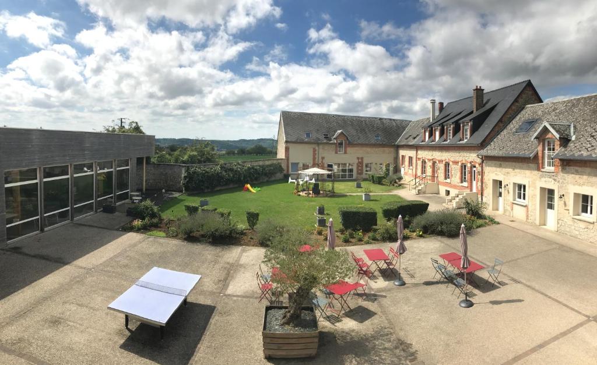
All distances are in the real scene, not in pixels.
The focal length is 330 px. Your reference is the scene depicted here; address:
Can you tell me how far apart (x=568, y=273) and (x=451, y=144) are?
15420 mm

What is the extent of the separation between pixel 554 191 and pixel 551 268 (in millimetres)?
5840

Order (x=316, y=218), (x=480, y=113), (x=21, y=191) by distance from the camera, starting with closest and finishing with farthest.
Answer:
(x=21, y=191) < (x=316, y=218) < (x=480, y=113)

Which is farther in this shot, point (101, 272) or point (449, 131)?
point (449, 131)

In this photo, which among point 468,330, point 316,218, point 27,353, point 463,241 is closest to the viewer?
point 27,353

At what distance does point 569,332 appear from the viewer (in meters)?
7.24

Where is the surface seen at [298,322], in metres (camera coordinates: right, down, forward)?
(-0.01, 3.01, 7.02)

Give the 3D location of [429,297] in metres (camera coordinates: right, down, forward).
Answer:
(3.67, 3.20, 9.10)

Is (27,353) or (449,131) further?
(449,131)

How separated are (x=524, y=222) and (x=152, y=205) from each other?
60.9 ft

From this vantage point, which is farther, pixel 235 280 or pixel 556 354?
pixel 235 280

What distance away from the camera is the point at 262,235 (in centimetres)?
1343

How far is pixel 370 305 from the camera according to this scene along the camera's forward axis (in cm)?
870

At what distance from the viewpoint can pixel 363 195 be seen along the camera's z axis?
2334 cm

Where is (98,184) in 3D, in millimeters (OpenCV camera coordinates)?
(-10656, 93, 17422)

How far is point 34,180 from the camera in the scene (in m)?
12.9

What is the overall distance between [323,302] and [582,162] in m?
12.8

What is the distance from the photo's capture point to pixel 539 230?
14883mm

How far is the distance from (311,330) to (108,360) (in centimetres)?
396

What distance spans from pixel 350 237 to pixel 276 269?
24.2 feet

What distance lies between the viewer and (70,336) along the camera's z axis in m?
6.89

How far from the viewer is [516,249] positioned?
1271 cm

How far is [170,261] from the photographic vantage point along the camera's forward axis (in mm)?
11297
